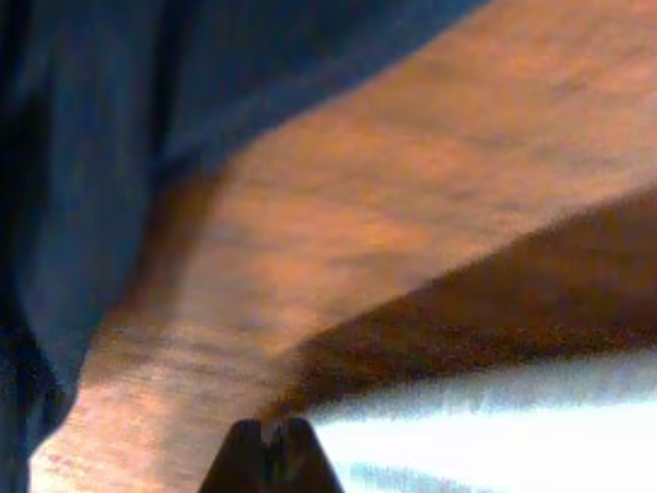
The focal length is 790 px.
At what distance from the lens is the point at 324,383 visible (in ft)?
0.353

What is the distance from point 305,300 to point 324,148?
2.1 centimetres

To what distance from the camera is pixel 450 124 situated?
0.309 ft

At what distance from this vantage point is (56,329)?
88 mm

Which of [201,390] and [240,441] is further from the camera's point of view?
[201,390]

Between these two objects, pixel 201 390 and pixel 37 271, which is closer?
pixel 37 271

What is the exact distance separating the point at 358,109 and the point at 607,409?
0.048 metres

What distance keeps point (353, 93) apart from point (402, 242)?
0.020 metres

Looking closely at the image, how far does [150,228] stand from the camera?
0.338ft

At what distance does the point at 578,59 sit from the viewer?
0.090 metres

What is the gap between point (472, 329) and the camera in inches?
4.03

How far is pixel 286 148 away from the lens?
97mm

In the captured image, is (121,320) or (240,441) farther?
(121,320)

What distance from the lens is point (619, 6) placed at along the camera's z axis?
87mm

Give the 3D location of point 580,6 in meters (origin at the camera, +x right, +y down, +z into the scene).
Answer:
(0.028, -0.027, 0.088)

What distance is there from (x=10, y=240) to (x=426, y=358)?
0.054 m

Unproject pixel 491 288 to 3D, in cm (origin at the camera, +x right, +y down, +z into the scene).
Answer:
(2.0, 0.5, 10.0)

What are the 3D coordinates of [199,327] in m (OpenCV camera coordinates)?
(-0.018, 0.011, 0.107)

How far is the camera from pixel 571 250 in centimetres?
9.7
